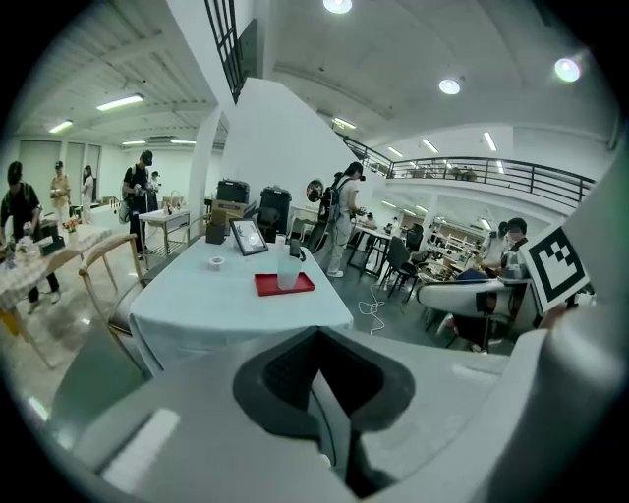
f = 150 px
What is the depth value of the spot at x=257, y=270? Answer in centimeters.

54.3 centimeters.

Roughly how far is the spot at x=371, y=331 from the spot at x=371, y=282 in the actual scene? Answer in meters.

1.071 meters.

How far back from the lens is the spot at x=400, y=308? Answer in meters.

1.689 meters.

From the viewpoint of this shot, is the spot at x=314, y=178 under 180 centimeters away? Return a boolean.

False

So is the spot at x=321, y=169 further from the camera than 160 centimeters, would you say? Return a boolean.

True

